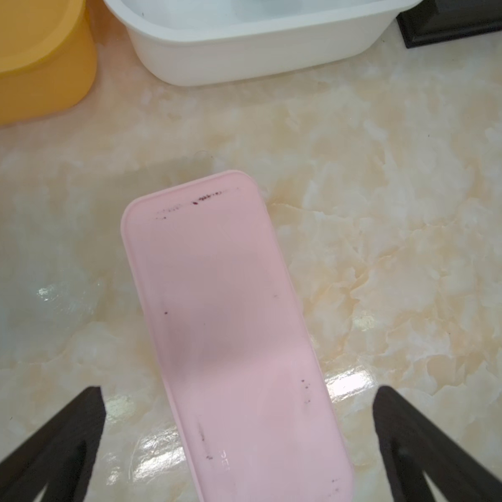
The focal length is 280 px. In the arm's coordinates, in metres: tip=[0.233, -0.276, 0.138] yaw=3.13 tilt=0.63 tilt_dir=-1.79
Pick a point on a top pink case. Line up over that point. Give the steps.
Top pink case: pixel (225, 313)
Where the gripper would land: (223, 357)
Offset right in the picture ≈ 0.001 m
Offset up in the picture ≈ 0.023 m
Picture right, in the arm's axes = (cos(yaw), sin(yaw)) = (cos(3.13), sin(3.13)) = (-1.000, 0.012)
Picture up, in the arm's axes = (-sin(yaw), cos(yaw)) = (-0.012, -1.000)
Move = offset right × picture right + offset up × picture up = 0.001 × (-1.000, 0.012) + 0.023 × (-0.012, -1.000) = (-0.001, -0.023) m
New position = tip + move = (0.233, -0.276) + (-0.001, -0.023) = (0.232, -0.299) m
Length of the move = √((-0.001)² + (-0.023)²) = 0.023 m
Already lined up (within 0.02 m)? 0.023 ≥ 0.02, so no
